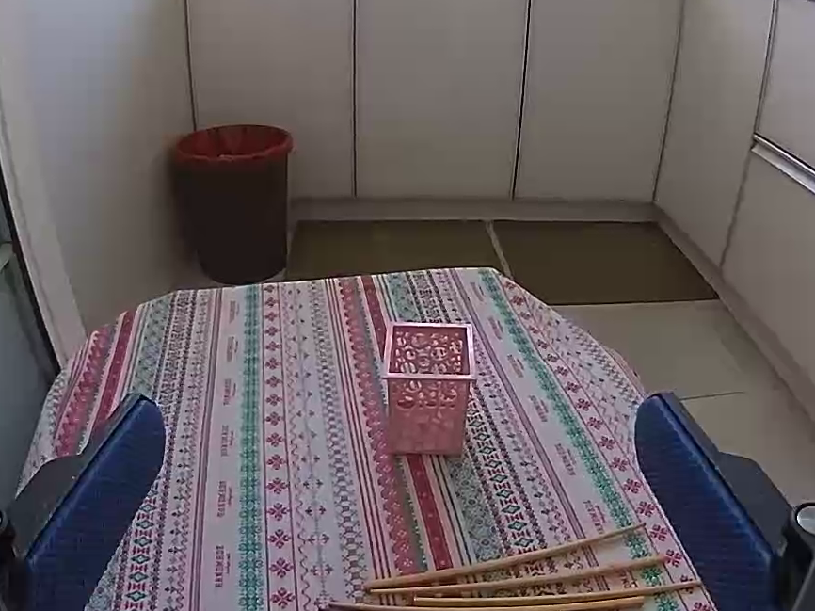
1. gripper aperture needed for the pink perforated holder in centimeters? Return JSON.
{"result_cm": 6.9}
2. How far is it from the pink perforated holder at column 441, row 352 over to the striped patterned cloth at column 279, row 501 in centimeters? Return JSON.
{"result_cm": 20.1}
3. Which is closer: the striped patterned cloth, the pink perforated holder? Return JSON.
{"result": "striped patterned cloth"}
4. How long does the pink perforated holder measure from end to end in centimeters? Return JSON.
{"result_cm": 11.9}
